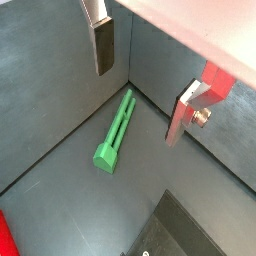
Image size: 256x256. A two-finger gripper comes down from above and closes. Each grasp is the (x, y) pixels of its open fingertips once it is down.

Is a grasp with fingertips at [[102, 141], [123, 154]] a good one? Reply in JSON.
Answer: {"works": true}

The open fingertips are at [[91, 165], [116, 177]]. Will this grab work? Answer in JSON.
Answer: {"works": false, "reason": "off_balance"}

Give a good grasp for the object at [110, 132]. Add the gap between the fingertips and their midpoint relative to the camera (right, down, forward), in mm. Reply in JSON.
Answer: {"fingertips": [[109, 125], [129, 135]], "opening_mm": 48, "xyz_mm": [-12, 2, 339]}

